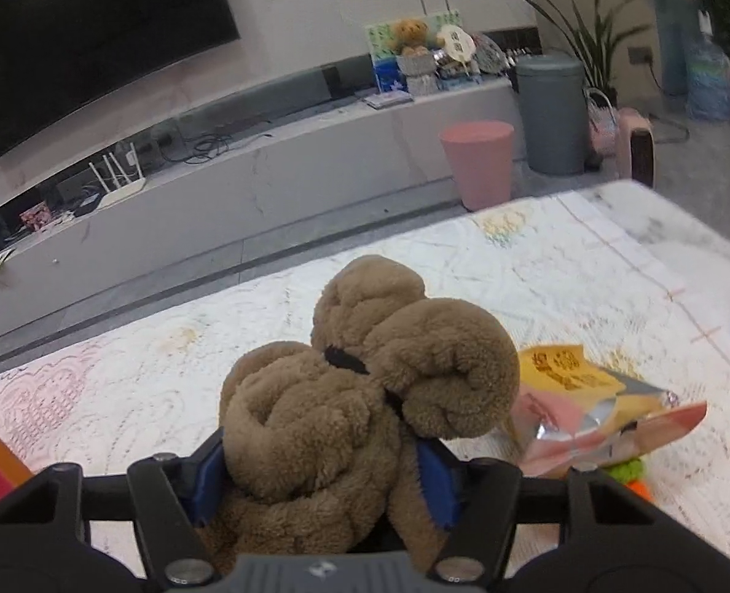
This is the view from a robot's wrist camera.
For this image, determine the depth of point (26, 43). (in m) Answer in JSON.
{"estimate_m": 1.16}
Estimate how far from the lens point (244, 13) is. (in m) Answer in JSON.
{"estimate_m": 1.41}
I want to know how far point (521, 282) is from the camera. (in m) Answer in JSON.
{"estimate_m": 0.37}
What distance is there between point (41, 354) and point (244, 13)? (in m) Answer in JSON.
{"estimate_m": 1.42}
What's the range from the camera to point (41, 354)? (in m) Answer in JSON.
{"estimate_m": 1.34}
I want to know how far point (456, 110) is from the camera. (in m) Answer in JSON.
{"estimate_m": 1.49}
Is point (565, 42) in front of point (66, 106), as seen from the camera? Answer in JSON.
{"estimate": false}
